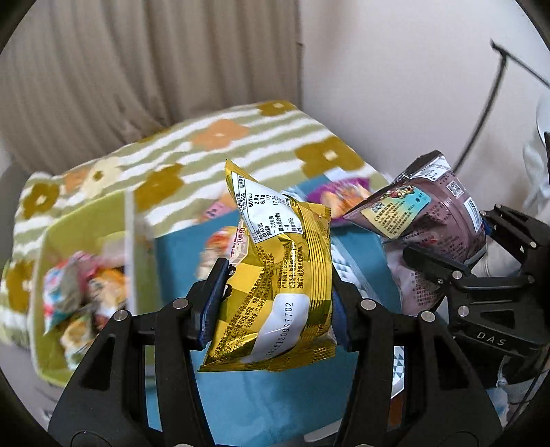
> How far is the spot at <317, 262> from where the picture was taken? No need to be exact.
9 cm
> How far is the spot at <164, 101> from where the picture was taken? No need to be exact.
105 cm
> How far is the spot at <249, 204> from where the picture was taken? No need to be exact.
11 cm
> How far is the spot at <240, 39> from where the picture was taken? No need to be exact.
97 cm
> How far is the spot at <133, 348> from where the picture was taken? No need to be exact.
5 cm
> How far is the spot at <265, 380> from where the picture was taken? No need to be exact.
23 cm
